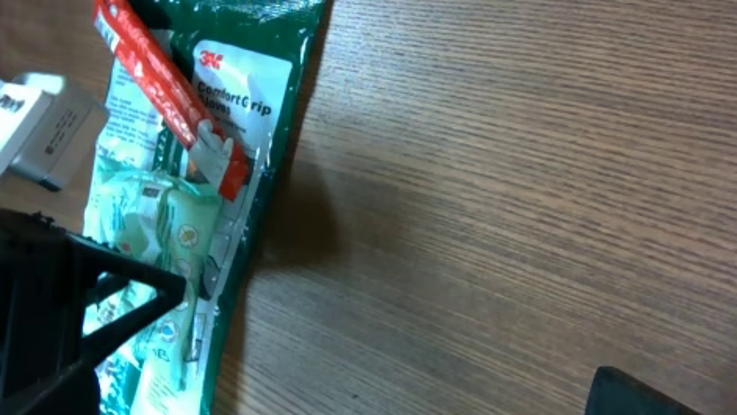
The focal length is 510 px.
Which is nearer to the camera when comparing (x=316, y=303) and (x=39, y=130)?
(x=39, y=130)

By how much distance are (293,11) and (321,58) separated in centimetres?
2.8

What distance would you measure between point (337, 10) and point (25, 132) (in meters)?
0.145

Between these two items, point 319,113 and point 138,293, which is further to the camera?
point 138,293

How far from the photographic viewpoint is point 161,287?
24.7 centimetres

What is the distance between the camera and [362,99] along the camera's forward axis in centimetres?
24.2

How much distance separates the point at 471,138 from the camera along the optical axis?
0.723 feet

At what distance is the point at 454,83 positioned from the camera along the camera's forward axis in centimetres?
22.2

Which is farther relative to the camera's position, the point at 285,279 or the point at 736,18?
the point at 285,279

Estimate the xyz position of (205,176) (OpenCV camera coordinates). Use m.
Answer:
(-0.083, -0.016, 0.255)

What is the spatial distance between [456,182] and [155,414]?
8.99 inches

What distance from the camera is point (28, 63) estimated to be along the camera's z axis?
0.358 m

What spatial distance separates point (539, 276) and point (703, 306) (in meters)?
0.057

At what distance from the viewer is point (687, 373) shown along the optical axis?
192 mm

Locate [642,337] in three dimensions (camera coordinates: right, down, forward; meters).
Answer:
(0.104, 0.049, 0.197)

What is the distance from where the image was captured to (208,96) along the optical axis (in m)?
0.263

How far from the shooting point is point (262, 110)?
0.251m

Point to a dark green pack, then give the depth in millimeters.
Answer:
(263, 58), 250 millimeters
